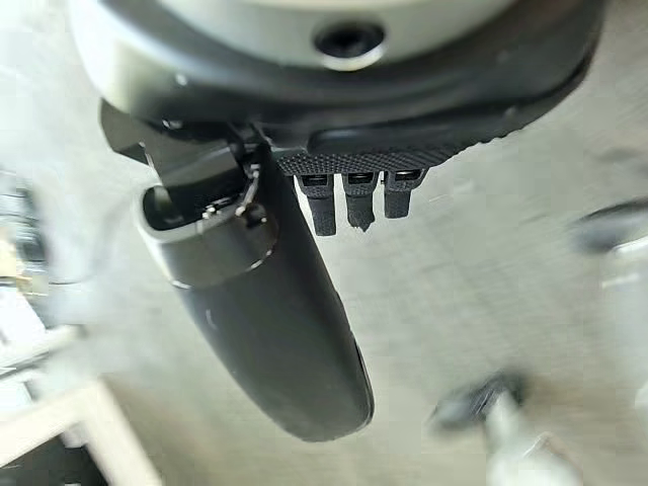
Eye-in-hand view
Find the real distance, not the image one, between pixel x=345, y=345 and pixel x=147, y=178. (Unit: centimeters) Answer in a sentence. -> The direct distance between pixel x=345, y=345 and pixel x=147, y=178 works out to 97.3 cm.
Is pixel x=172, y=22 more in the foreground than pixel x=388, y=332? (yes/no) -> yes
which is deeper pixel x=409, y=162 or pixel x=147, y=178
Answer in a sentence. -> Between pixel x=409, y=162 and pixel x=147, y=178, the object deeper in the scene is pixel x=147, y=178.
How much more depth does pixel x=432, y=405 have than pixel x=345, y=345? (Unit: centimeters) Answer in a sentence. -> From the camera, pixel x=432, y=405 is more distant than pixel x=345, y=345 by 61.6 cm.
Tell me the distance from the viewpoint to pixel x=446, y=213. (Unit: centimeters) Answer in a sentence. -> Along the camera's viewing axis, pixel x=446, y=213 is 62.6 cm out.
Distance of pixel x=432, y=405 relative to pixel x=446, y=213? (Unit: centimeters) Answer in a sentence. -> The vector from pixel x=446, y=213 to pixel x=432, y=405 has a length of 44.3 cm.
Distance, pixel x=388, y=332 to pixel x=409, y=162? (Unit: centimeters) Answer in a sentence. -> In the real scene, pixel x=388, y=332 and pixel x=409, y=162 are separated by 70.0 cm, point to point.
